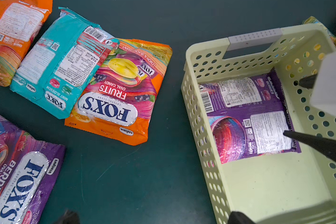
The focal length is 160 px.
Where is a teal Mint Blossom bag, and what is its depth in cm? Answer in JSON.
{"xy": [57, 66], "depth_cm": 25.5}
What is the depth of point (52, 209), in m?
0.236
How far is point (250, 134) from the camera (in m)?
0.245
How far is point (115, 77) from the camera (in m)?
0.261
